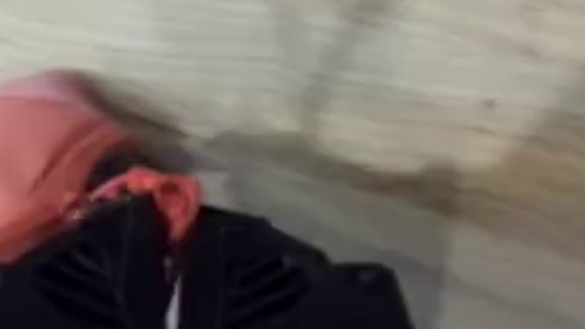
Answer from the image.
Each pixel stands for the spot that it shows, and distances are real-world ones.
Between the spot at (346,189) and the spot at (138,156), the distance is 7.2 centimetres.
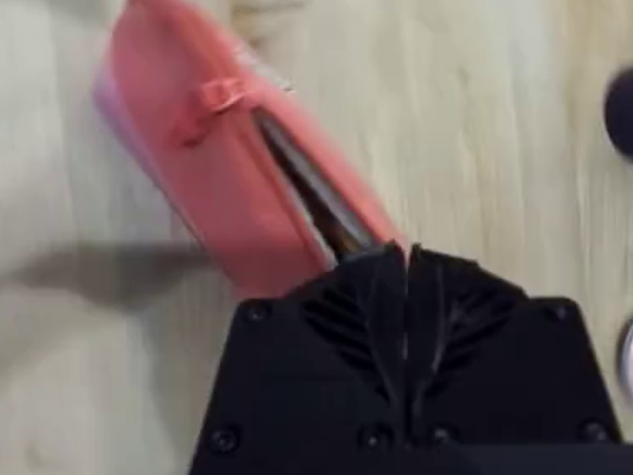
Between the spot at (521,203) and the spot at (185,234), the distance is 21.8 centimetres.
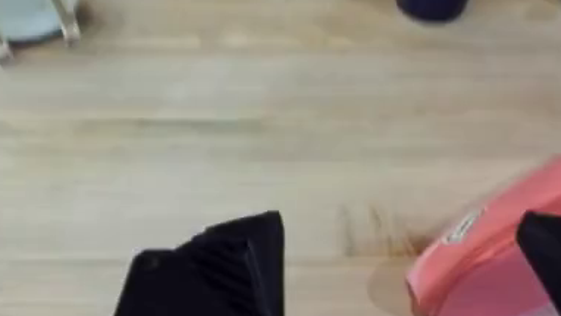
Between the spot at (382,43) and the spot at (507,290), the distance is 29.0 centimetres.
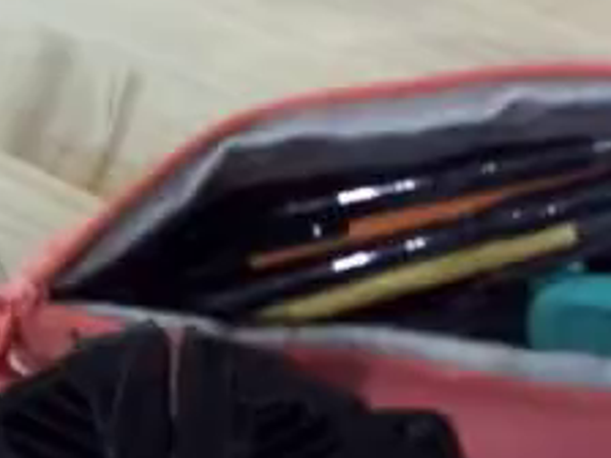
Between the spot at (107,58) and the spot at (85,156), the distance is 3.6 centimetres.
